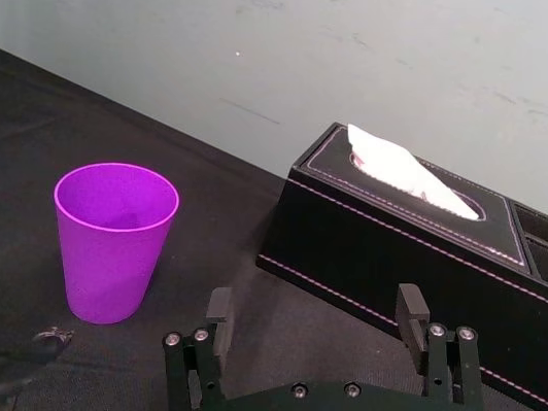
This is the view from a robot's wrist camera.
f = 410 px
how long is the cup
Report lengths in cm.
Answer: 9.4 centimetres.
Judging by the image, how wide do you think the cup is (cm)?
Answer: 5.4 centimetres.
